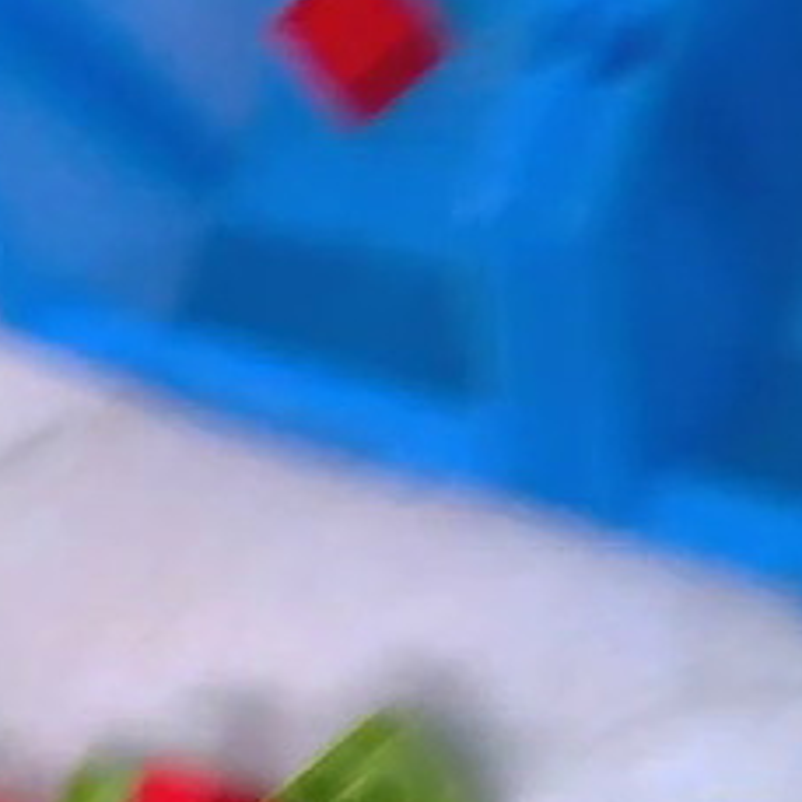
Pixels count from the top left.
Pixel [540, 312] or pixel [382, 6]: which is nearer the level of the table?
Pixel [382, 6]
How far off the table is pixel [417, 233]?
0.0 centimetres
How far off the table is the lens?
30.0 centimetres
